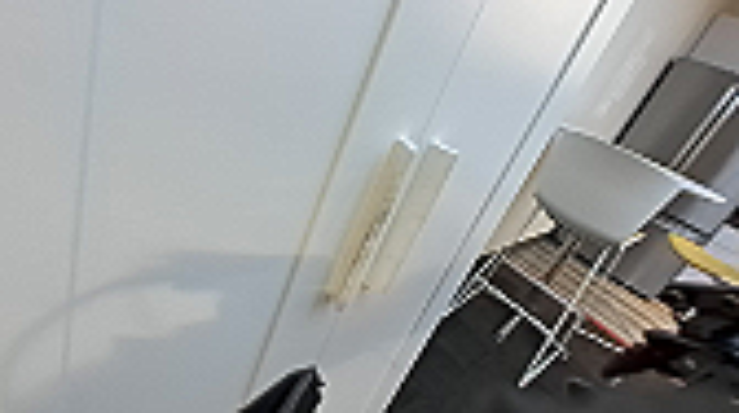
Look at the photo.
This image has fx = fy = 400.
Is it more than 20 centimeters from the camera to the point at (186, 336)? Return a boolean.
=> True
